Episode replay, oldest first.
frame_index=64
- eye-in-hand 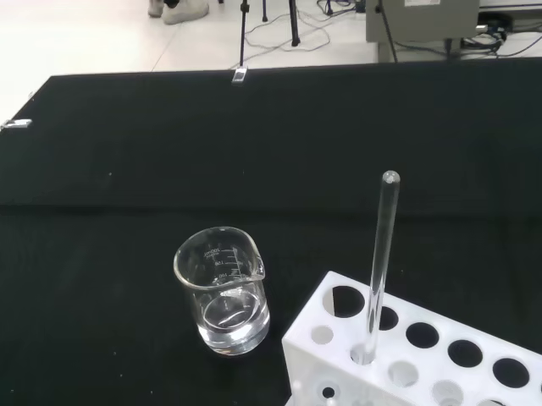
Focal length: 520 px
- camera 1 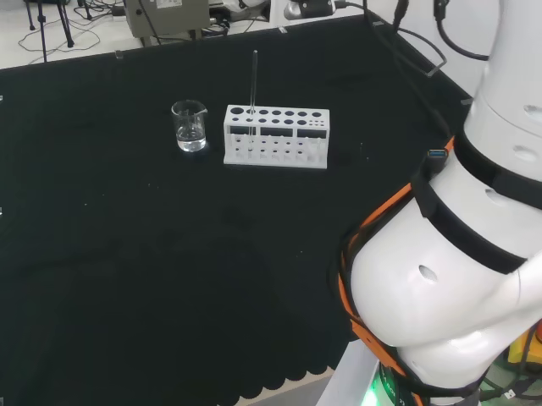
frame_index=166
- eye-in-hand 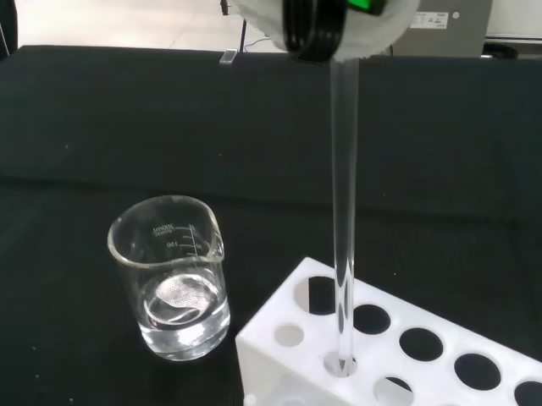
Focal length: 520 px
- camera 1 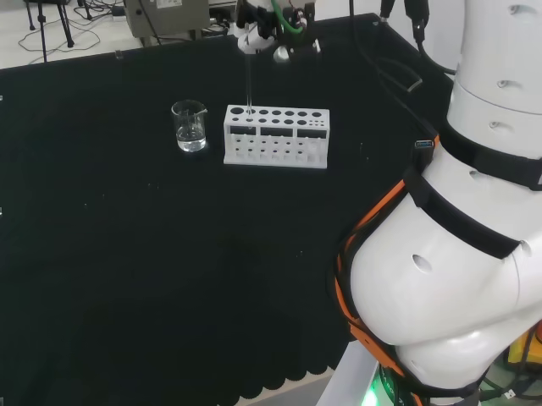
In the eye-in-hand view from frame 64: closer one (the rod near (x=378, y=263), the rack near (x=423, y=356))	The rod
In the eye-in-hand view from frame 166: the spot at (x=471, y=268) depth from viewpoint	16.4 in
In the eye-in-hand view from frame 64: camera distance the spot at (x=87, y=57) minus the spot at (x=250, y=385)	90.0 in
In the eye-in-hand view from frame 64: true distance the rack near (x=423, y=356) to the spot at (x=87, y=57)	108.3 in
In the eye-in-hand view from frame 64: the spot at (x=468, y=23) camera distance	85.1 in
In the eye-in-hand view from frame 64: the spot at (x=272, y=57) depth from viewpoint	98.3 in
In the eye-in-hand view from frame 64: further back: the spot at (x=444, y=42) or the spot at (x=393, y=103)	The spot at (x=444, y=42)
